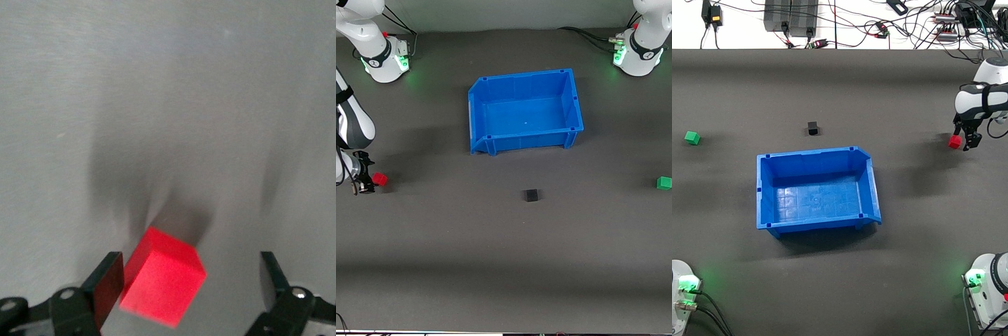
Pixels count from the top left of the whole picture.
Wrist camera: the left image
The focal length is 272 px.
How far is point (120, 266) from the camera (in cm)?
14.9
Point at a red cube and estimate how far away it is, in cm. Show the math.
Pixel: (163, 285)
Edge pixels: (143, 317), (181, 241)
Apparent size = √((181 - 143)² + (317 - 241)²) = 85 px
Actual size ≈ 4.7 cm
Depth = focal length · actual size / apparent size = 272 · 4.7 / 85 = 15.0 cm
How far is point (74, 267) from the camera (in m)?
0.16
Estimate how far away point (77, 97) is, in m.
0.15
